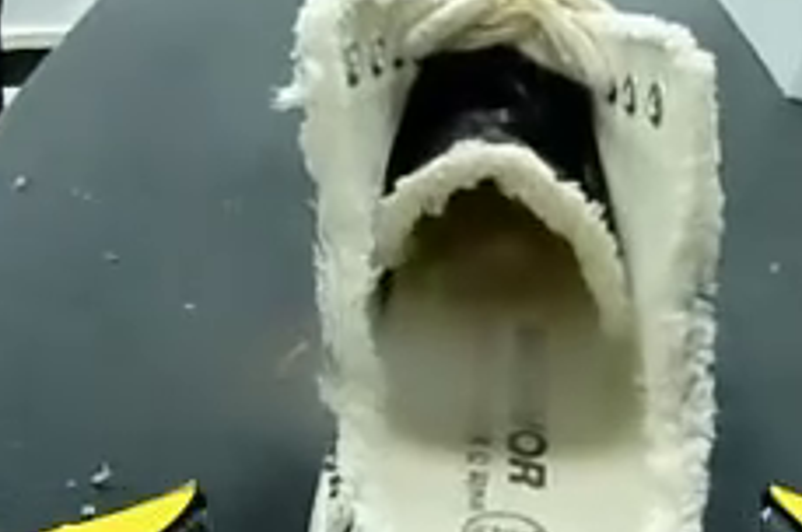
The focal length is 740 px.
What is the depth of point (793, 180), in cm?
30.6
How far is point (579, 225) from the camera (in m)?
0.157
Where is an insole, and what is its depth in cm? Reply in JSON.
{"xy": [513, 481], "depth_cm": 14.8}
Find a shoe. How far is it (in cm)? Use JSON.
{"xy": [537, 183], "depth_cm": 15.1}
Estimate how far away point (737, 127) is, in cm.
33.2
